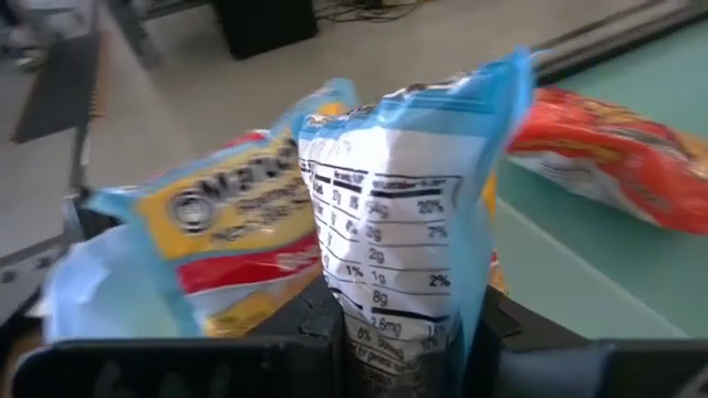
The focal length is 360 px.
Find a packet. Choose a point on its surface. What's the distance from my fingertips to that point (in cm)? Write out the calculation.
Where the fingertips would meet: pixel (390, 264), depth ~ 11.0 cm
Packet: pixel (621, 159), depth ~ 19.4 cm
Forward = object depth - fingertip depth = 19.4 - 11.0 = 8.4 cm
Right of the fingertips ~ 13.4 cm
Down from the fingertips ~ -4.2 cm
Straight-line distance = sqrt(forward**2 + right**2 + down**2) = sqrt(8.4**2 + 13.4**2 + (-4.2)**2) = 16.4 cm
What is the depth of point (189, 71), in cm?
232.5
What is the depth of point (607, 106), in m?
0.221
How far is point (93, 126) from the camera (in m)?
2.050
